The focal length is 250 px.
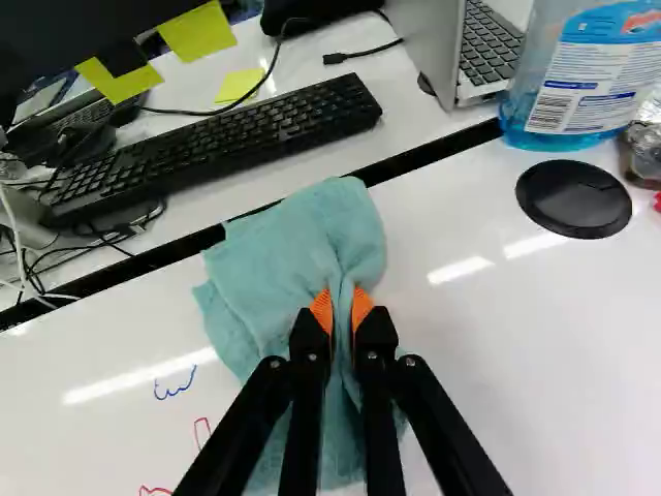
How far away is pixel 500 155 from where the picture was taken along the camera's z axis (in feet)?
0.839

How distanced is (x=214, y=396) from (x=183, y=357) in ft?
0.163

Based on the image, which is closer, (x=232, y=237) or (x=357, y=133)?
(x=232, y=237)

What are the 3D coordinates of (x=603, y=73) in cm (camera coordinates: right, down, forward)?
(20.1, -14.0, 17.7)

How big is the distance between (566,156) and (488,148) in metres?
0.072

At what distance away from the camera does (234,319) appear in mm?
202

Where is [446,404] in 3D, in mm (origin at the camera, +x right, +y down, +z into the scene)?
(44, 61, 102)

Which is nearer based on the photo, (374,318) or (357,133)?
(374,318)

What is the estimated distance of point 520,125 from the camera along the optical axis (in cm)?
23.6

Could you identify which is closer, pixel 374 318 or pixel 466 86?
pixel 374 318

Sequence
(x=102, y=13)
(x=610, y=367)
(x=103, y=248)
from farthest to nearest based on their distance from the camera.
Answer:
(x=103, y=248) → (x=102, y=13) → (x=610, y=367)

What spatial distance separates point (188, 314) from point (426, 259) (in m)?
0.231

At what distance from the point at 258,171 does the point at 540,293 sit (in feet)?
1.036

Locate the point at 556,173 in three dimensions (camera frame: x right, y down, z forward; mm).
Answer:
(205, -80, 231)

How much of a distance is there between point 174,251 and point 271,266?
0.515 ft

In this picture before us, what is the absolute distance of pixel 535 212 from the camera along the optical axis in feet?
0.714

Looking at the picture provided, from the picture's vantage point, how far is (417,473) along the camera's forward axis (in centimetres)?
15.3

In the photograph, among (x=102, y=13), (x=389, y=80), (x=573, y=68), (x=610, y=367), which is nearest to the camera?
(x=610, y=367)

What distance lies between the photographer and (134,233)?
0.291m

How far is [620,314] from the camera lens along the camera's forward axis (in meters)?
0.170

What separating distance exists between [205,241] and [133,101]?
377 millimetres

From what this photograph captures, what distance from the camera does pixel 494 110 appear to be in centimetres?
28.1

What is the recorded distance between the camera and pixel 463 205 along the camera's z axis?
0.777 feet
